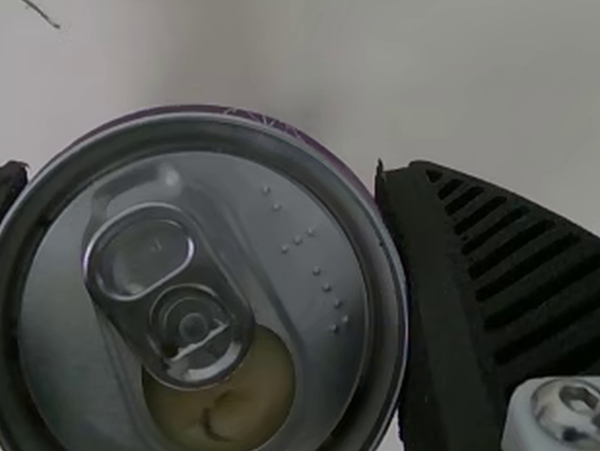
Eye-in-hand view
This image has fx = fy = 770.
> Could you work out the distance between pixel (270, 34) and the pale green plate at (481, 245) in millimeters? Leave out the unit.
no pale green plate in view
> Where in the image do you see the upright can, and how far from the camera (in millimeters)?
(195, 335), 93mm
